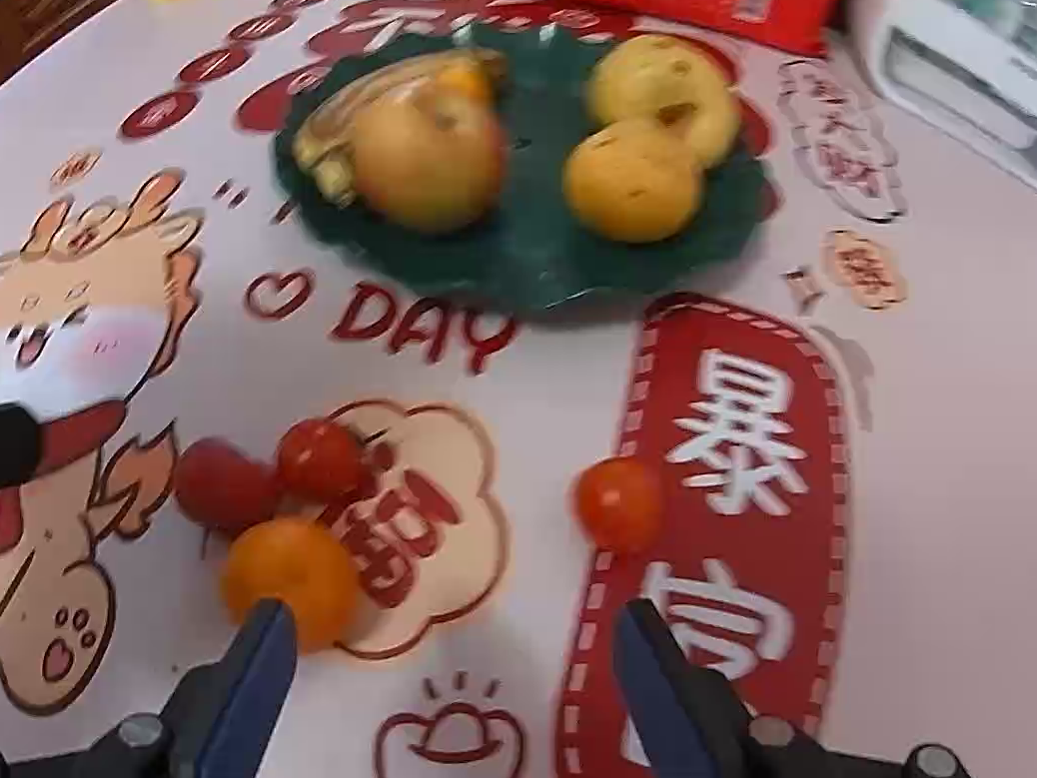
### When the dark green plate located at <532, 262> is moved to the cherry tomato located at <320, 458>, does it go right or left in the photo?
left

### In the wrist camera image, does the red lychee need to be moved right or left to be at the dark green plate located at <532, 262>?
right

### Does the cherry tomato located at <320, 458> span more than 80 millimetres in width? Write 1 for yes and 0 for no.
0

### Taking the cherry tomato located at <320, 458> as the starting point, is the dark green plate located at <532, 262> up or down in the frame?
up

### Determine whether the dark green plate located at <532, 262> is down or up from the red lychee in the image.
up

